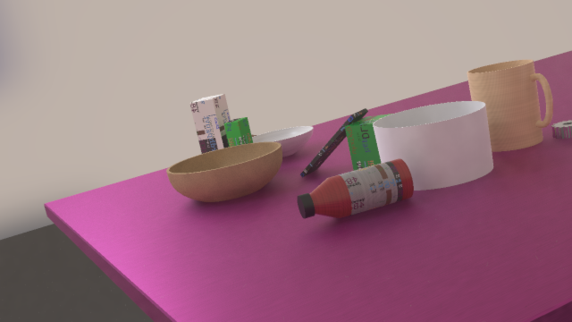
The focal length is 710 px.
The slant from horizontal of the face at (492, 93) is 89°.
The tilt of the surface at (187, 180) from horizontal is 85°.
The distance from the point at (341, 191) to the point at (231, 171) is 10.3 inches.
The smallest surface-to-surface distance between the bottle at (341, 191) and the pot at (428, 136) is 0.6 inches.
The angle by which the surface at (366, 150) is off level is 90°.
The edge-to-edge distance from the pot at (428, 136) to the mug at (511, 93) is 1.5 inches.
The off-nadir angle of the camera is 79°.
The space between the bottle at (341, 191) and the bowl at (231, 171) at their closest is 8.1 inches.
